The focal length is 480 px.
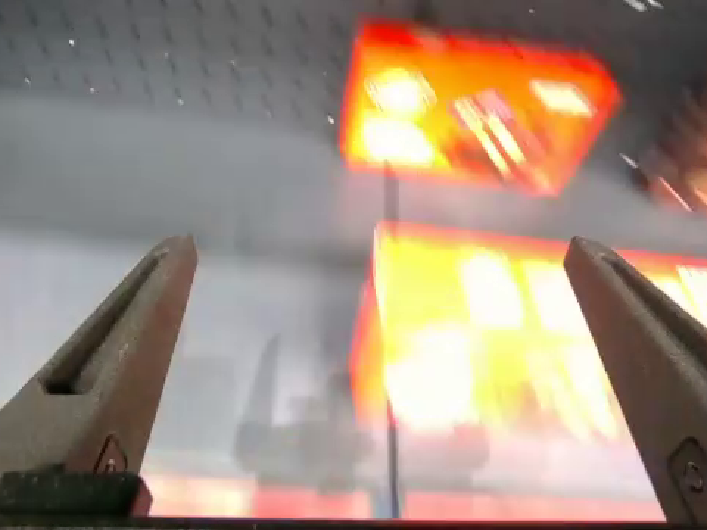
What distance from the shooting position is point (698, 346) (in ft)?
0.281

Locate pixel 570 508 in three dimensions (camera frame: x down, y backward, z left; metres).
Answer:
(0.133, -0.259, -0.118)

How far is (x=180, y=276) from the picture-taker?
10.9 centimetres

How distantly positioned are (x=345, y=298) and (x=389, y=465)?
0.364 feet

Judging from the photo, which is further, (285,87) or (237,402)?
(285,87)

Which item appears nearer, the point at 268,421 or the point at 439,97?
the point at 268,421

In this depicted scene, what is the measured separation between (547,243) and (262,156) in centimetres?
24.1

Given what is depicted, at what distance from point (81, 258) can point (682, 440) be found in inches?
13.06

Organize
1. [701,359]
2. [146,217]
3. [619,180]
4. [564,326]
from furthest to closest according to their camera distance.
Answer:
[619,180], [146,217], [564,326], [701,359]

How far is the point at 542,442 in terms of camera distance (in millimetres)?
280

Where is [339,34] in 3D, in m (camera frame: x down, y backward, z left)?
(-0.191, -0.391, 0.012)

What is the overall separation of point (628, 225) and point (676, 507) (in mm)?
373

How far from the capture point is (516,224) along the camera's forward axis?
387 mm

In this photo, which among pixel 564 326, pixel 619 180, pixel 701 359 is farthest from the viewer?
pixel 619 180

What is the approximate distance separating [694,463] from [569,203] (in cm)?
36.6

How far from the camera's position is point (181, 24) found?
1.277 ft

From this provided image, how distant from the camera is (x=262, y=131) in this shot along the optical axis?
0.412 m

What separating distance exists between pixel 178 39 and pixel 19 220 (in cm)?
19.6

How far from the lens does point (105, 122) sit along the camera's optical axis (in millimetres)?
393

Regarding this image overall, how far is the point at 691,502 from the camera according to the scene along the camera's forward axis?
7.8cm

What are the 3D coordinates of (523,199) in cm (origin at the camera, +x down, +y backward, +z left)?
(-5.6, -40.4, -14.4)

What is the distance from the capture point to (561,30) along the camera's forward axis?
0.378 meters

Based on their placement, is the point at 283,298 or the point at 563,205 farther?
the point at 563,205
